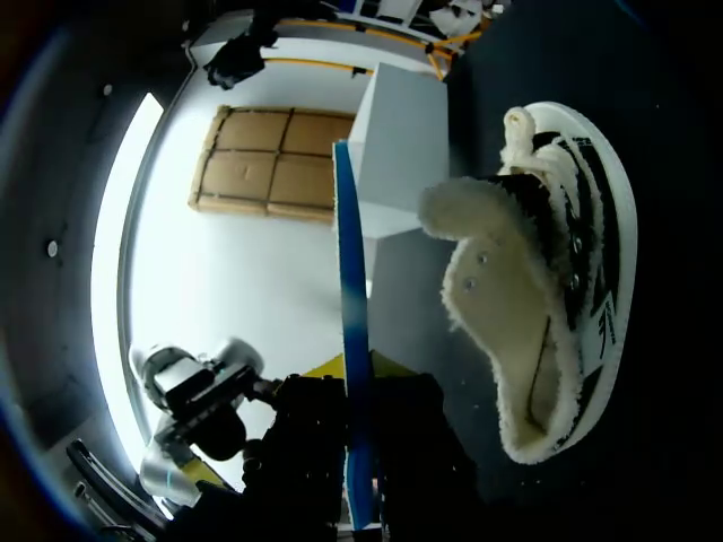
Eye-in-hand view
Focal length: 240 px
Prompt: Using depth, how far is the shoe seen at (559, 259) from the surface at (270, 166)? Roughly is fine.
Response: 1.6m

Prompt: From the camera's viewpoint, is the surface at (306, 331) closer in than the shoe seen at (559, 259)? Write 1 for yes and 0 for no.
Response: 0

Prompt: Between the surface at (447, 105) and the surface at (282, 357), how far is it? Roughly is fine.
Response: 1.6m

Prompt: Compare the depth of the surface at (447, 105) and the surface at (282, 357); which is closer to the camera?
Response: the surface at (447, 105)

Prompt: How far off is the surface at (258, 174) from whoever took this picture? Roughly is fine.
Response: 1.3m

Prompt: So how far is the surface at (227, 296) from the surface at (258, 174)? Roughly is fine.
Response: 0.8m

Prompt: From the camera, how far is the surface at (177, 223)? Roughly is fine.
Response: 1.3m

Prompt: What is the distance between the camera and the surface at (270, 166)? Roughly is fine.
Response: 1.4m

